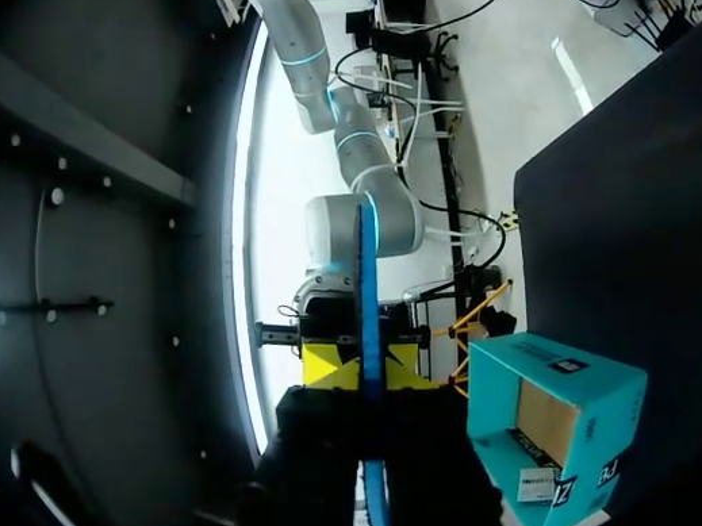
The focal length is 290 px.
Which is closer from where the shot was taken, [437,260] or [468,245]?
[468,245]

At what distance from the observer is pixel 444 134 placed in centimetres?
308.2

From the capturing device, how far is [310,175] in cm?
314.5

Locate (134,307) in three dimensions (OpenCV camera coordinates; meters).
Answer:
(-2.197, 0.456, 2.241)

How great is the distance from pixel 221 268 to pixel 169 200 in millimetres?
982

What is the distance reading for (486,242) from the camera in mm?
2457

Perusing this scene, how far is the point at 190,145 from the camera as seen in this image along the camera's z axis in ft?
10.096

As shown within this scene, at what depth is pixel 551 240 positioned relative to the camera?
0.481 m

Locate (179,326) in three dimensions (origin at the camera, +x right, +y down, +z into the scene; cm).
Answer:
(-210.5, 77.5, 296.2)

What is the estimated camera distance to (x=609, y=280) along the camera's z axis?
1.024ft

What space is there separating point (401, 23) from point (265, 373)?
4.737m

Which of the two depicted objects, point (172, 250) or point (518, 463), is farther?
point (172, 250)

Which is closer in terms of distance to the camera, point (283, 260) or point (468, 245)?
point (468, 245)

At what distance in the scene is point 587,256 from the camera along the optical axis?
0.367 m

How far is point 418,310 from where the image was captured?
10.039 feet

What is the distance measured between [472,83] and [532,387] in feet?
8.980

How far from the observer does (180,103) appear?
9.242ft

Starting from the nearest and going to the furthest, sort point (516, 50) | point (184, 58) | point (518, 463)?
point (518, 463) → point (516, 50) → point (184, 58)

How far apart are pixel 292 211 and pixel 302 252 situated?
1.566ft

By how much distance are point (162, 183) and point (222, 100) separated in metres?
1.603

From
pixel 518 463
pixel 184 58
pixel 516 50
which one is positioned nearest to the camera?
pixel 518 463

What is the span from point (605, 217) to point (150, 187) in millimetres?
3062

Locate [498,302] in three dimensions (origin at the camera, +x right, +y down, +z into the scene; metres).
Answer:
(1.288, 0.351, 2.250)
